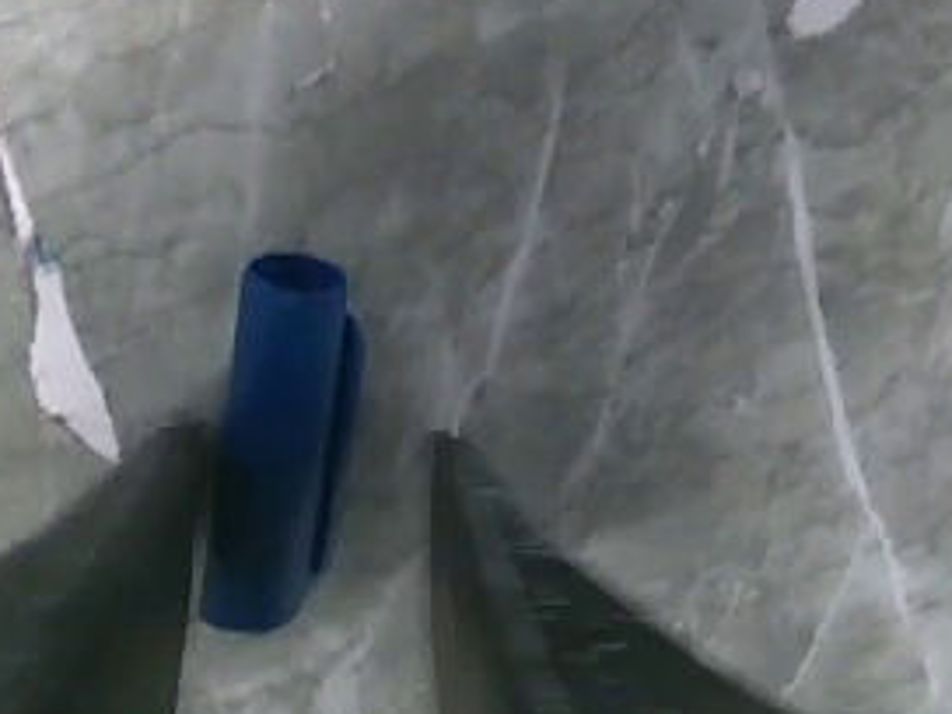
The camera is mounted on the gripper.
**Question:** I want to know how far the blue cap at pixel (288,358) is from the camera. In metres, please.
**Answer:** 0.139

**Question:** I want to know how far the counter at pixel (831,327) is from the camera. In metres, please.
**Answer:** 0.156

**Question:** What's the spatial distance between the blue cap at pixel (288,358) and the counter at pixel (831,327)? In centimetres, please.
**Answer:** 6.3

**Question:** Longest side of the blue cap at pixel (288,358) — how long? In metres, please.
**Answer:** 0.043

